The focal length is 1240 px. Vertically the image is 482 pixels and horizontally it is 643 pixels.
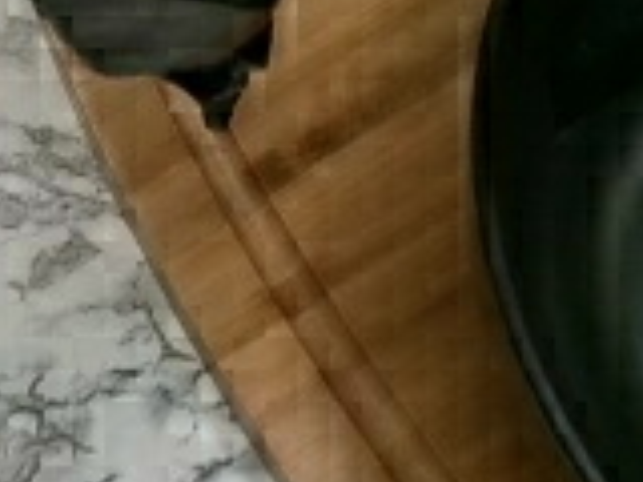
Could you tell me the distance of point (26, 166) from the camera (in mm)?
254

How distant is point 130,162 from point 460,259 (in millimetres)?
65

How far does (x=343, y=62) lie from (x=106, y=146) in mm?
49

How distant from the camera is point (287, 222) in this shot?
23.5 cm

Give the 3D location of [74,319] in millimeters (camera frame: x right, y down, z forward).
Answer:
(-49, 15, 243)

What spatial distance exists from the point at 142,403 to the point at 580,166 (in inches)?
3.62

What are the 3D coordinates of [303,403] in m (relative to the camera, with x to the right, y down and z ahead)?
(-0.003, 0.029, 0.223)

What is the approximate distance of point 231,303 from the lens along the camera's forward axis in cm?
22.9

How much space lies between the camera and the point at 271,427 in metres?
0.221

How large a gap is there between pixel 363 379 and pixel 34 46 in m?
0.104

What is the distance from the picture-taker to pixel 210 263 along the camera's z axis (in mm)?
231

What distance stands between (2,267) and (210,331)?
0.050 m

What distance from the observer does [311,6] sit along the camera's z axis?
9.87 inches

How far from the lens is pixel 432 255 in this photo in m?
0.234

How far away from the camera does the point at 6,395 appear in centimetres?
23.7

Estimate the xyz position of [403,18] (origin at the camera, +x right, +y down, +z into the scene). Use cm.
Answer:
(1.6, -4.4, 25.1)

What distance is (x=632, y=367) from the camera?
0.227m
